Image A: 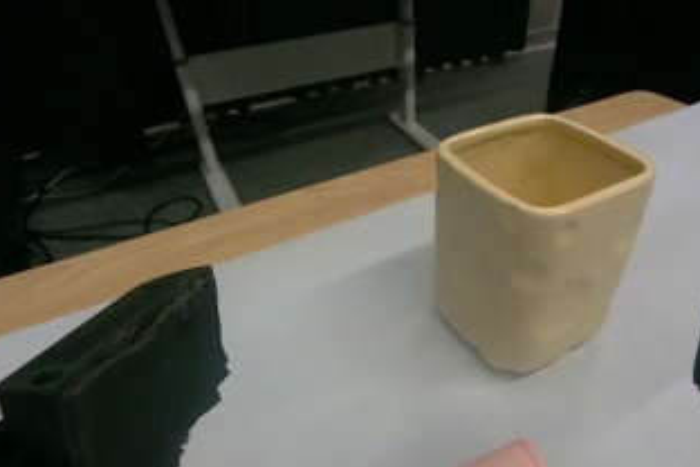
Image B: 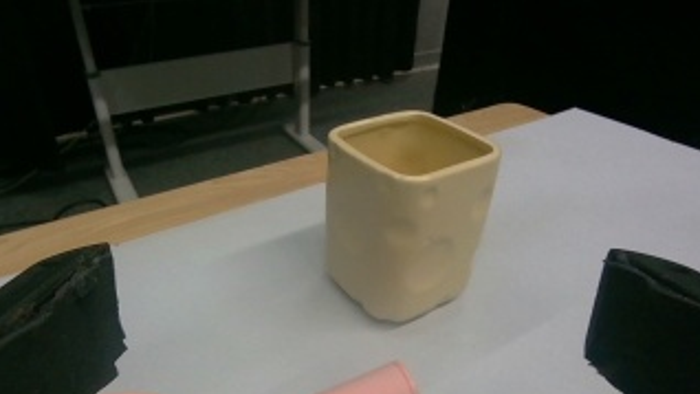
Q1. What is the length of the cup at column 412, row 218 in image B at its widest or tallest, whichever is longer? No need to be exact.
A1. ~5 in.

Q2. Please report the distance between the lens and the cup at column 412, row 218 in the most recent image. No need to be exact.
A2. ~10 in.

